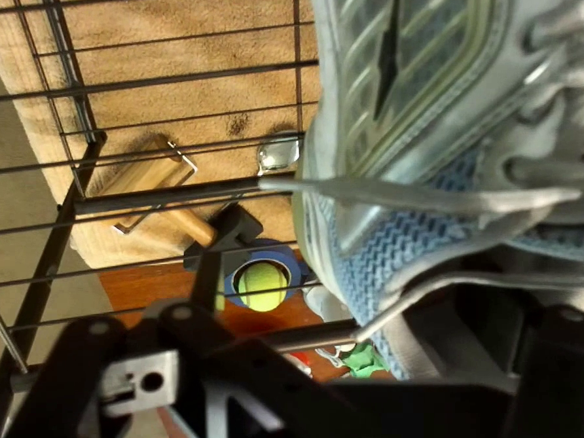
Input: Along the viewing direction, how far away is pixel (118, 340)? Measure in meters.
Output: It's 0.103 meters away.
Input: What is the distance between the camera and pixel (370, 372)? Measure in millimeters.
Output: Roughly 775 millimeters.
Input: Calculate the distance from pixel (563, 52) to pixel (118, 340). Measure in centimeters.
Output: Around 11.2 centimeters.
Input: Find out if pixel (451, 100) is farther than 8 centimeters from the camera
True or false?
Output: True.
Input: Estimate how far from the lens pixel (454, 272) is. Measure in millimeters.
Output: Maybe 127 millimeters.
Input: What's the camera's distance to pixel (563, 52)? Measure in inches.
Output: I'd say 4.1 inches.
